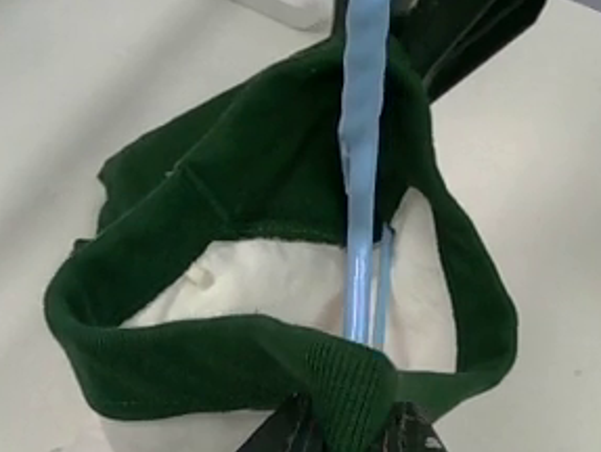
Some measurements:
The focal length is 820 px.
I need to know which is nearer the camera, the spot at pixel (x=84, y=270) or the spot at pixel (x=36, y=212). Answer: the spot at pixel (x=84, y=270)
I'm wondering how far the spot at pixel (x=36, y=212) is from the spot at pixel (x=302, y=417). Answer: 16.7 inches
What is the depth value of the spot at pixel (x=539, y=105)? Answer: 24.7 inches
